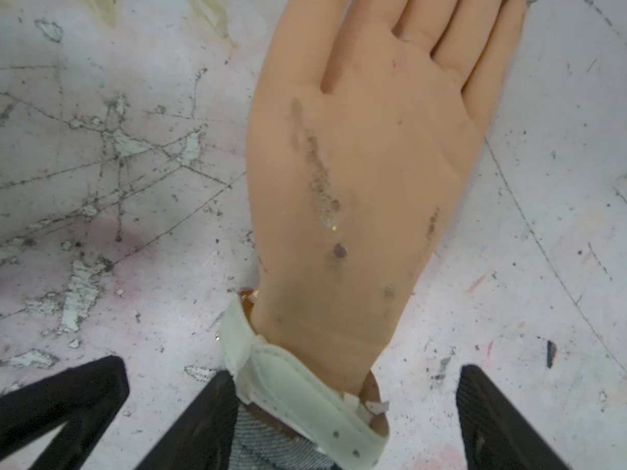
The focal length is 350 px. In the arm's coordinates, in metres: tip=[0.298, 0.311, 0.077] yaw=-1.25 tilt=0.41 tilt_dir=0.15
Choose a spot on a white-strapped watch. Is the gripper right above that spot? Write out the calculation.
White-strapped watch: pixel (278, 383)
Going straight down, the gripper lands at: (341, 357)
Error right in the image ≈ -0.019 m
Error up in the image ≈ 0.000 m
Image right, in the arm's axes = (cos(yaw), sin(yaw)) = (cos(-1.25), sin(-1.25)) = (0.315, -0.949)
Image up, in the arm's axes = (-sin(yaw), cos(yaw)) = (0.949, 0.315)
Move = error right × image right + error up × image up = -0.019 × (0.315, -0.949) + 0.000 × (0.949, 0.315) = (-0.006, 0.018) m
New position = tip + move = (0.298, 0.311) + (-0.006, 0.018) = (0.292, 0.329) m
Length of the move = √((-0.006)² + 0.018²) = 0.019 m
Lined up (within 0.02 m)? 0.019 < 0.02, so yes
